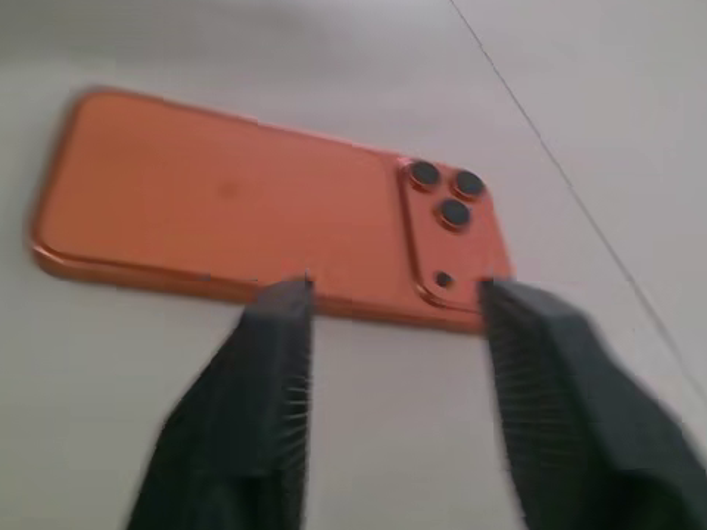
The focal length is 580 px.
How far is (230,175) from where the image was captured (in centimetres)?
20.4

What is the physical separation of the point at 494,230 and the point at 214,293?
0.115 meters

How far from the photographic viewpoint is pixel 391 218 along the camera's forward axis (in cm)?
21.9

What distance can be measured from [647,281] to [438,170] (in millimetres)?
109

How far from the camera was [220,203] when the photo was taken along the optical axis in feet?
0.640

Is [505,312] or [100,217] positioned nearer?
[505,312]

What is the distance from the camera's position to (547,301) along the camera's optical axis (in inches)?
3.19

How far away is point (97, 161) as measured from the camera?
0.188m

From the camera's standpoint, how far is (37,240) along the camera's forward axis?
6.37 inches

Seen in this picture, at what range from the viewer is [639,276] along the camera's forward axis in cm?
26.0

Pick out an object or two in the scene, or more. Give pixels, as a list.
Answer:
- phone (249,221)

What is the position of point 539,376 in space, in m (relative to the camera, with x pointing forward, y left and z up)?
(0.072, -0.023, -0.014)

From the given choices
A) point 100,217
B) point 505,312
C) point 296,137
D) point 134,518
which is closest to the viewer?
point 134,518

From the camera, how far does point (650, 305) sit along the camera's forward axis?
25.0 centimetres

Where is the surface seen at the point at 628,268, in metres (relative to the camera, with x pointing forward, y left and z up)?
(0.260, -0.123, -0.002)

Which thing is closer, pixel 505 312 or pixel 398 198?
pixel 505 312

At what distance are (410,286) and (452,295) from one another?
0.015 metres
